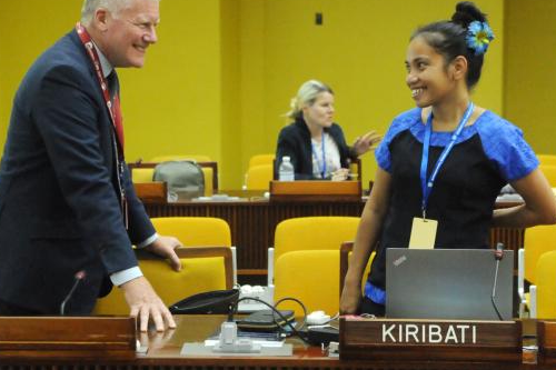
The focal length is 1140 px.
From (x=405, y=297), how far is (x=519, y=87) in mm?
10327

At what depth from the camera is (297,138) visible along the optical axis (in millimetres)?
7590

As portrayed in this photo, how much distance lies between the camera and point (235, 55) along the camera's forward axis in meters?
12.6

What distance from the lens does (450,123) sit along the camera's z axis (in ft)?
10.2

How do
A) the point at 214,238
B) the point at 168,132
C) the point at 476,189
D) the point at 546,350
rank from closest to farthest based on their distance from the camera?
the point at 546,350
the point at 476,189
the point at 214,238
the point at 168,132

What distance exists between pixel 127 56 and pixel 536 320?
4.11 feet

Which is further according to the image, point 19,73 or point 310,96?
point 19,73

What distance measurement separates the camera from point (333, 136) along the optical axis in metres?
7.83

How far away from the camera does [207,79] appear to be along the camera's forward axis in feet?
39.4

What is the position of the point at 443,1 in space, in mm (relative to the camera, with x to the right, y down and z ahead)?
(1757, -1953, 12145)

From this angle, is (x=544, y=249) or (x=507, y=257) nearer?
(x=507, y=257)

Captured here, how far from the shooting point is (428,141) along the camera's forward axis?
3.10m

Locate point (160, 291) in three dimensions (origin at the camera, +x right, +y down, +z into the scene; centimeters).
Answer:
(-39, 36, 382)

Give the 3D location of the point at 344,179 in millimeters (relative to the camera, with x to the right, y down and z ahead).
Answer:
(419, -35, 7225)

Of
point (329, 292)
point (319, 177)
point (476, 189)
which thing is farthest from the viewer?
point (319, 177)

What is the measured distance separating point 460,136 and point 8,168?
119 centimetres

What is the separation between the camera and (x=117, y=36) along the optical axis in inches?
111

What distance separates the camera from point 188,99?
39.8 feet

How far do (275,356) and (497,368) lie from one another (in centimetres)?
50

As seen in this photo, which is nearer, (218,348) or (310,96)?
(218,348)

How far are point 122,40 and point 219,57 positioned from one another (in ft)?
30.2

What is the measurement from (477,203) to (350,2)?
952 cm

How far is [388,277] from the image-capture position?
8.99 feet
